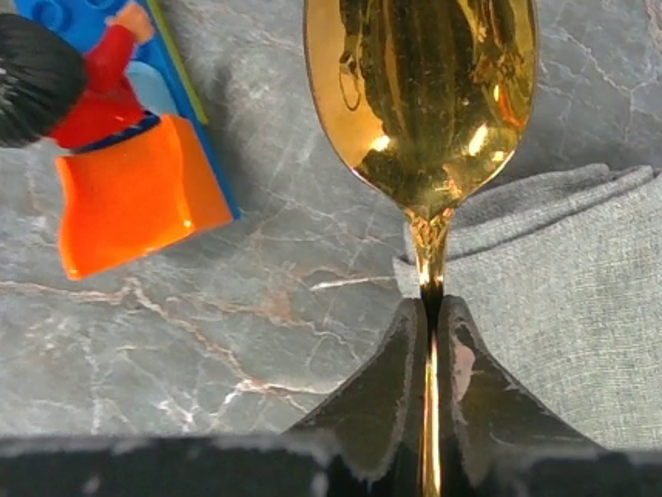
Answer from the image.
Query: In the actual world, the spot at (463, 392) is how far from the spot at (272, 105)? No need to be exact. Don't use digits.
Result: Fifteen centimetres
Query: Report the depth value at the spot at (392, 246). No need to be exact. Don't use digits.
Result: Twenty-two centimetres
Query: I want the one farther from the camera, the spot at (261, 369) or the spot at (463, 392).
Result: The spot at (261, 369)
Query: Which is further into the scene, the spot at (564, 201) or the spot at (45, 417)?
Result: The spot at (45, 417)
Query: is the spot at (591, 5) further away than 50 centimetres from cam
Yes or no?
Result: No
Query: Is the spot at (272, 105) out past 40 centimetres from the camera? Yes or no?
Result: No
